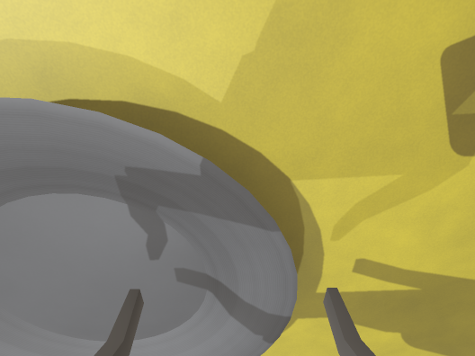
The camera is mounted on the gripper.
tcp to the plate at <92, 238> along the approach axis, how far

0.6in

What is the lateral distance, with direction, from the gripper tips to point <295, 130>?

right 0.9in

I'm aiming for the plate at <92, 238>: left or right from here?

left

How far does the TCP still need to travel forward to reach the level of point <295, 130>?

0.9in

